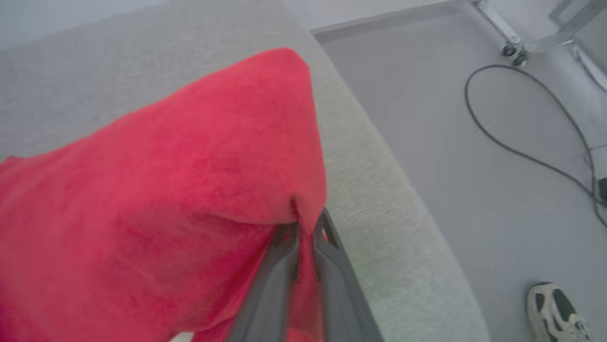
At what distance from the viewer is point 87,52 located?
0.25 m

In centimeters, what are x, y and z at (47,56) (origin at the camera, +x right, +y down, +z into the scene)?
(-28.5, -14.8, 24.3)

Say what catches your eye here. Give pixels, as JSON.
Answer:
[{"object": "black cable", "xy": [521, 142]}, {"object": "garment", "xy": [189, 190]}]

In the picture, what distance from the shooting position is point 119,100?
21.5 centimetres

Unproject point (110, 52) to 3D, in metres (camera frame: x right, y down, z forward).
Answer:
(-0.211, -0.150, 0.247)

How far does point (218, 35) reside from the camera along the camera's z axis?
0.26 m

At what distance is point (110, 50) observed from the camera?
0.817ft

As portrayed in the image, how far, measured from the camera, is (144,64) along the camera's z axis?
0.24 metres

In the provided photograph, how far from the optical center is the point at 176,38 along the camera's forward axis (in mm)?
261

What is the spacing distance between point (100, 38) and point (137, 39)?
45 millimetres

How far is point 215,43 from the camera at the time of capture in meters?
0.26

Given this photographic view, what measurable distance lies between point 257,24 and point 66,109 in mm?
211

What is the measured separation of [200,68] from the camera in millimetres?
243

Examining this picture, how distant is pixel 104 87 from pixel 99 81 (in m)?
0.01
